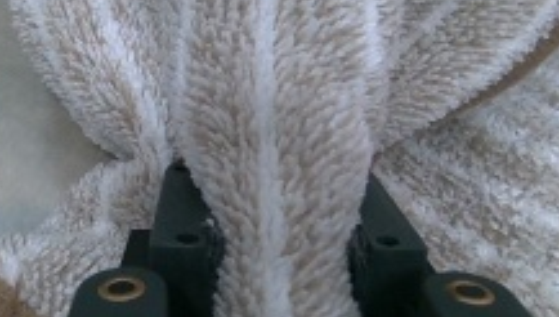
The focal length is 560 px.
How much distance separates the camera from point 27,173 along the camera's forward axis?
0.12 meters

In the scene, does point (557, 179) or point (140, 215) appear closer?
point (140, 215)

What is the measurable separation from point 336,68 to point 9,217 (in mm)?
74

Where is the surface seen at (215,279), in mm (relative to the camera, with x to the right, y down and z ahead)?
(-10, 18, 83)

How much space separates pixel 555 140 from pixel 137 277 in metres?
0.12

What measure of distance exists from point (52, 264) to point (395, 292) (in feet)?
0.18

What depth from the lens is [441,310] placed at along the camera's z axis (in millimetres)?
70

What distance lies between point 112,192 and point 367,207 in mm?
44

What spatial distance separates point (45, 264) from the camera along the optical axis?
0.288 feet

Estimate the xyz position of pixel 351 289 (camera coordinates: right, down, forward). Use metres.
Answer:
(0.011, 0.020, 0.084)

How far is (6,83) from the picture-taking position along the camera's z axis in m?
0.14

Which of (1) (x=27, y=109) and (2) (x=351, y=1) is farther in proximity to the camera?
(1) (x=27, y=109)

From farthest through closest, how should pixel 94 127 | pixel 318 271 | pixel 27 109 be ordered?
pixel 27 109 > pixel 94 127 > pixel 318 271

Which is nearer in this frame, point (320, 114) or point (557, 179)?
point (320, 114)

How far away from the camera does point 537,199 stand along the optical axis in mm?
133

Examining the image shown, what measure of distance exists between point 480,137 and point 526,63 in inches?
1.15

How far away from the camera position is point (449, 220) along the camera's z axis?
12.7cm

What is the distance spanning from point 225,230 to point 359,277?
0.02 metres

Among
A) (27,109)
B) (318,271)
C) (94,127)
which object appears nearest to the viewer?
(318,271)

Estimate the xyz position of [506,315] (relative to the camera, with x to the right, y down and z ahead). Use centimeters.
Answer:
(2.7, 1.9, 6.9)

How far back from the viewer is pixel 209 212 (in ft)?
0.29

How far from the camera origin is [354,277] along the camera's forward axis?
0.08 meters

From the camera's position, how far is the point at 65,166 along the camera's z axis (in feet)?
0.39
